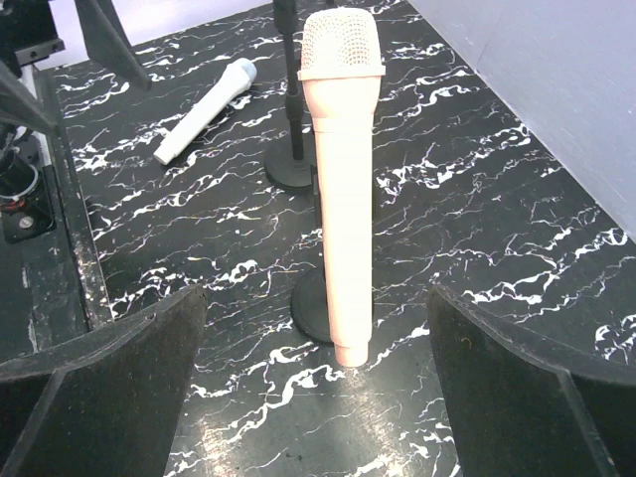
How far in front of the tool tip does the smooth peach-pink microphone at pixel (341, 72) sit along the approach axis, ignoring sideways offset?
a: 2.2 in
b: 9.9 in
c: 1.0 in
d: 4.6 in
d
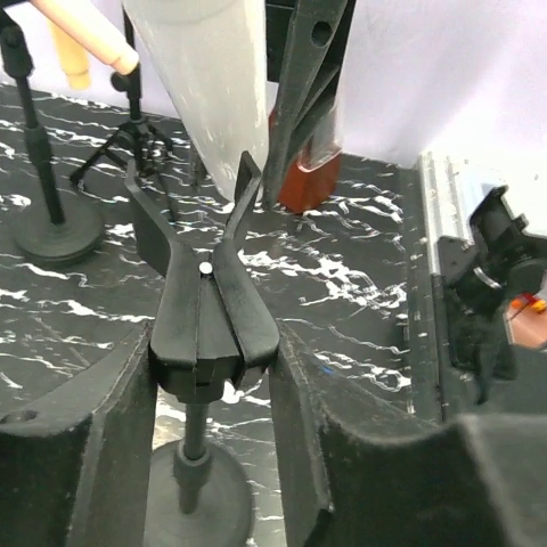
How far in front of the tool tip does the tripod stand at pixel (136, 136) sit along the approach axis, ignoring sideways offset?
a: 15.5 in
b: 22.1 in
a
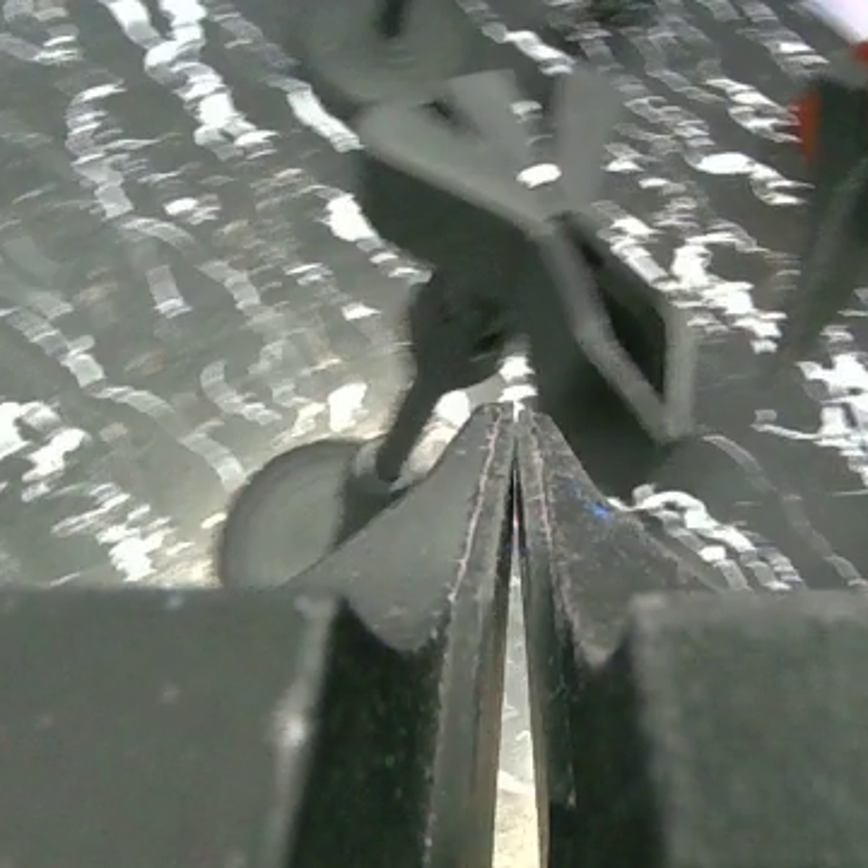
How far in front of the tool tip does the tripod stand at pixel (384, 39) sit along the approach axis, ignoring sideways offset?
a: 26.7 in
b: 15.2 in
c: 8.6 in
b
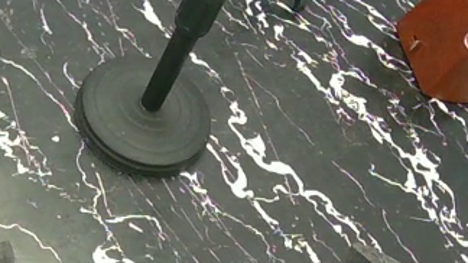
How far in front of the tool tip does the tripod stand at pixel (140, 117) sit along the approach axis, ignoring sideways offset?
a: 9.4 in
b: 5.1 in
a
